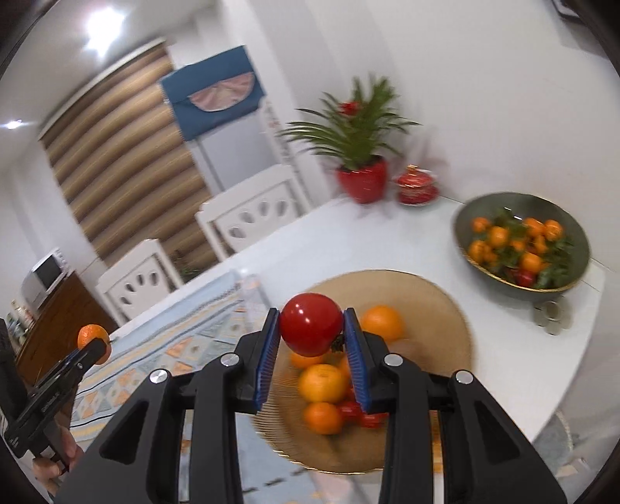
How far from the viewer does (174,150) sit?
1490mm

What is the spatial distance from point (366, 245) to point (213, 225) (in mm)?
517

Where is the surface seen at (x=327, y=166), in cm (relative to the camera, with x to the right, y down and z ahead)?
(5.6, -28.7, 73.4)

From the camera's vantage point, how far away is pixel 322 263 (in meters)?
0.519

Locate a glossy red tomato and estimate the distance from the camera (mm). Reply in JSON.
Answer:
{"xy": [310, 323], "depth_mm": 108}

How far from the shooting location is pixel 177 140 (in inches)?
57.73

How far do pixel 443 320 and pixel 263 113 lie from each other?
36.05 inches

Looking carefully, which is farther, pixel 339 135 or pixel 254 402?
pixel 339 135

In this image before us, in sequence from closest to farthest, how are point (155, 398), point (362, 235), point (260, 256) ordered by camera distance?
point (155, 398), point (362, 235), point (260, 256)

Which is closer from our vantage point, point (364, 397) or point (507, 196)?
point (364, 397)

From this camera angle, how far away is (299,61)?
550 millimetres

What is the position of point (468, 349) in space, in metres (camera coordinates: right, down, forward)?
(0.163, 0.096, 0.194)

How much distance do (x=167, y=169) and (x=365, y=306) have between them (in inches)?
72.04

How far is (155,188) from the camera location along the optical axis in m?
1.539

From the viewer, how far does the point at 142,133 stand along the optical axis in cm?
131.6

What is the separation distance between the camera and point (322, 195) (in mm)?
838

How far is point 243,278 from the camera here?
577 millimetres

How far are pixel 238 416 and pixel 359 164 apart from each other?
24.77 inches
